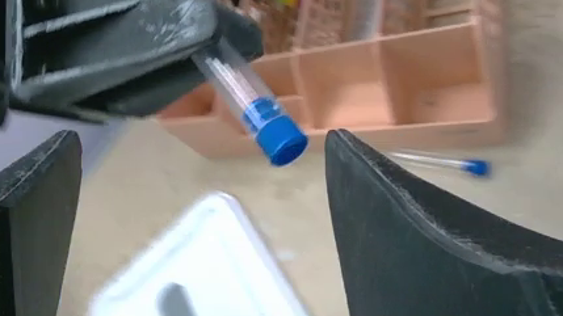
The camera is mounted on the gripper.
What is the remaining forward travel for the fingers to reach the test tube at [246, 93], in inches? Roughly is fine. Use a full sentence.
To be level with the test tube at [246, 93], the gripper must still advance 1 inch.
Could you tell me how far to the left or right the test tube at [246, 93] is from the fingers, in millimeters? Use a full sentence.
Measured left/right from the fingertips, the test tube at [246, 93] sits 13 millimeters right.
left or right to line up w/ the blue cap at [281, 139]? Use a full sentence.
To grasp the blue cap at [281, 139], the jaws have to slide right.
